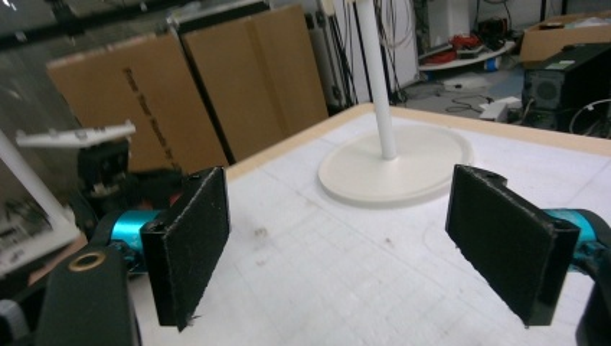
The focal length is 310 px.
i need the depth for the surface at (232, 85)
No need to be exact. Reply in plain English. Estimated at 1.9 meters.
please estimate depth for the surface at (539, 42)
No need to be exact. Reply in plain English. Looks like 2.1 meters.
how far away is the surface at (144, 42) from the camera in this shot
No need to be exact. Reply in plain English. Estimated at 1.6 meters.
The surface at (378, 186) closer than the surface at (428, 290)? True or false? False.
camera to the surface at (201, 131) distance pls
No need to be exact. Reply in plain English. 1.9 meters or so.
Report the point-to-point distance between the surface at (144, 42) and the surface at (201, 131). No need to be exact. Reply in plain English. Straight line: 0.6 meters.
